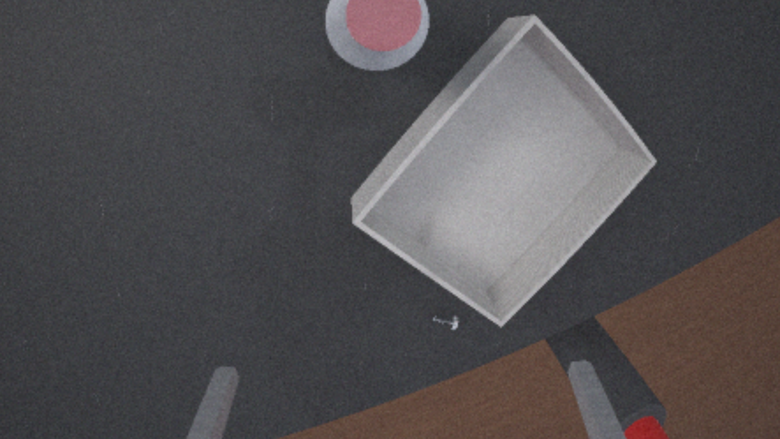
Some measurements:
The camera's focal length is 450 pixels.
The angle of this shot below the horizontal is 67 deg.
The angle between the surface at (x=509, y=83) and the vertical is 90 deg.
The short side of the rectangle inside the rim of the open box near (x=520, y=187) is 13.7 cm.
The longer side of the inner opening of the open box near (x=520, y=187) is 16.9 cm.
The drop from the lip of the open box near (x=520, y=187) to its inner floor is 4.6 cm.
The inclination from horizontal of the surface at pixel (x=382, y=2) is 0 deg.
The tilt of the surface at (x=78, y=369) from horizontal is 0 deg.
